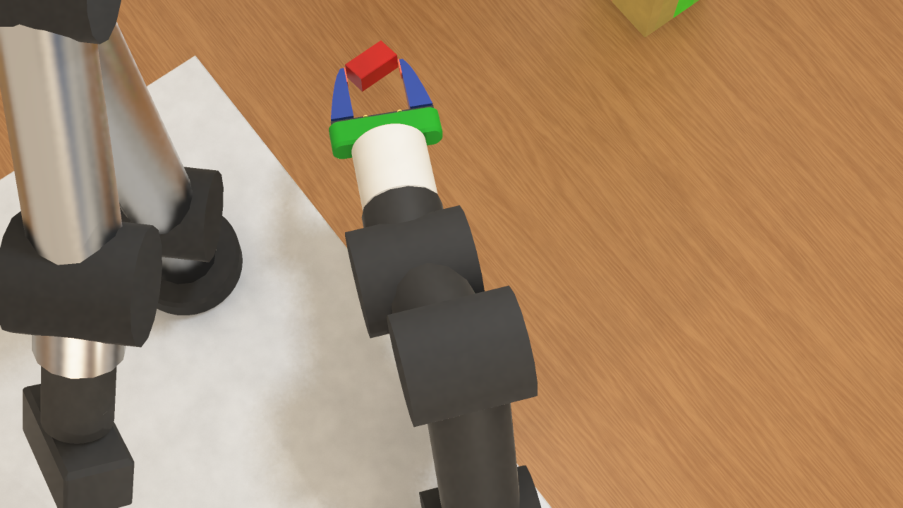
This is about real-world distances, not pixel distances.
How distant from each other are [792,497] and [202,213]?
4.338ft

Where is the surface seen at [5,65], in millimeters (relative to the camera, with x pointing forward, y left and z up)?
(1034, 312, 132)

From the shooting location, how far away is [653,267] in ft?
8.418

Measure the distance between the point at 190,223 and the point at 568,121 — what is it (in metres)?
1.296

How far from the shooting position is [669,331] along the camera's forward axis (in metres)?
2.524

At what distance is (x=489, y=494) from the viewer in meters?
1.373

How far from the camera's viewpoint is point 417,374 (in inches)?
48.57

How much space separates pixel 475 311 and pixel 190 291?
0.476 metres

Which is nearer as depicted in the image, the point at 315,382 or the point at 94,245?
the point at 94,245

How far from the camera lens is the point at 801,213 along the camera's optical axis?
260.6 cm

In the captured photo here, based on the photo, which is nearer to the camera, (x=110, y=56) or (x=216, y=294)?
(x=110, y=56)

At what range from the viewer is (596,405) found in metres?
2.476

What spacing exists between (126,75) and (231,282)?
0.488 meters

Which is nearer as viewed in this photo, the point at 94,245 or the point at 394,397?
the point at 94,245

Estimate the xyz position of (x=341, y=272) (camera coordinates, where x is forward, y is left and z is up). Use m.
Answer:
(1.667, 0.124, -0.021)

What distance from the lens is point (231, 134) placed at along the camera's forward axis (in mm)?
1727

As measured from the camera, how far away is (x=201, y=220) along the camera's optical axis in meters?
1.475
